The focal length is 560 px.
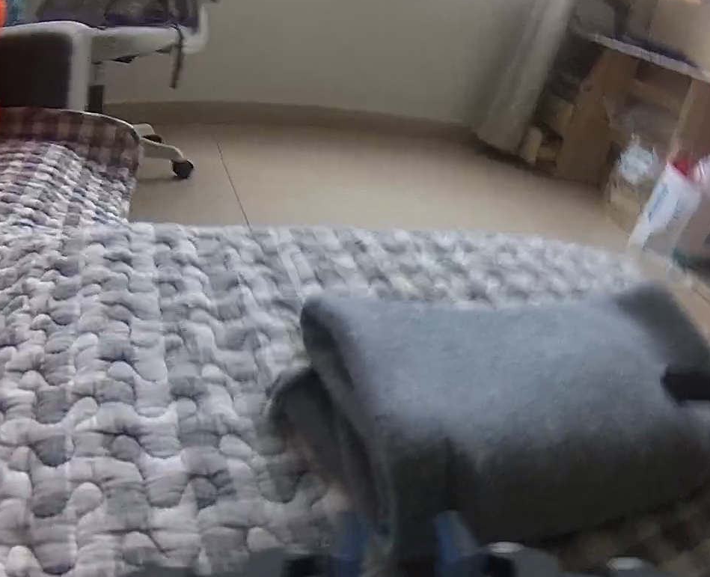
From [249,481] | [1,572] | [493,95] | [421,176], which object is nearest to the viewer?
[1,572]

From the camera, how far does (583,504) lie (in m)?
0.192

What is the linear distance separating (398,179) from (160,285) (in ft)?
5.522

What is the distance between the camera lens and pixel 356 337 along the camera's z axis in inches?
8.55

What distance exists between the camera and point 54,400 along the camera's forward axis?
0.224 meters

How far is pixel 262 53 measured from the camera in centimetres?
217.0

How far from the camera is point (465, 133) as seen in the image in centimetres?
260.8

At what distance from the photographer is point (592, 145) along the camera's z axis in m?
2.395

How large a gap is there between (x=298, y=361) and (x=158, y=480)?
0.106 m

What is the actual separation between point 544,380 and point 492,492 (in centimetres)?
6.2

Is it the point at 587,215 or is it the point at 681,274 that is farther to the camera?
the point at 587,215

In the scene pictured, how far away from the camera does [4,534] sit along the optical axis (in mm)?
160

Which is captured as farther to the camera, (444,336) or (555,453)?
(444,336)

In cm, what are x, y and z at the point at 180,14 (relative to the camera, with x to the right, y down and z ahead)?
(-50.6, -81.1, 143.2)

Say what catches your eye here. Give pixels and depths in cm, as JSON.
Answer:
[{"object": "quilted bed cover", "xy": [28, 388], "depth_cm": 22.8}, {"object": "grey knitted garment", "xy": [515, 418], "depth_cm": 19.1}]

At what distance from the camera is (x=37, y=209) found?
1.550 feet

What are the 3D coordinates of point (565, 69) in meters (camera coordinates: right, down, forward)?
(0.935, -1.050, 2.332)

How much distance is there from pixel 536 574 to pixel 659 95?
259.3cm
